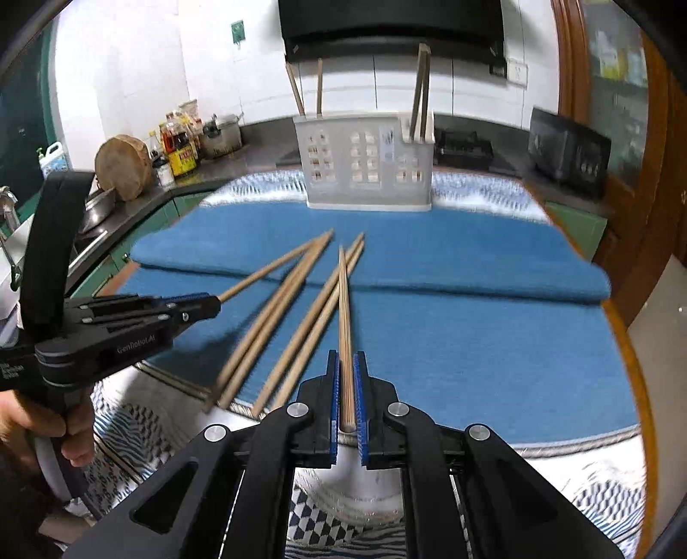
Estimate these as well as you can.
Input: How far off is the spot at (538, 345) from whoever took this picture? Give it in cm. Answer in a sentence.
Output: In camera coordinates, the spot at (538, 345) has a depth of 18.7 cm.
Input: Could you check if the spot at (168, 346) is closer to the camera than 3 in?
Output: No.
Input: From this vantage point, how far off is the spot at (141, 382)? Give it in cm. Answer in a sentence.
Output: From the lens, the spot at (141, 382) is about 19.2 cm away.
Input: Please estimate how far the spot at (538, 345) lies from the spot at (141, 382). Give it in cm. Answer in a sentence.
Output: The 3D distance between the spot at (538, 345) and the spot at (141, 382) comes to 37.5 cm.
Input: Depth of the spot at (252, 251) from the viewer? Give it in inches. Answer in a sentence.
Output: The range from the camera to the spot at (252, 251) is 12.5 in.
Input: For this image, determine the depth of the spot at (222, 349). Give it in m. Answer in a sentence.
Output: The estimated depth of the spot at (222, 349) from the camera is 0.220 m.
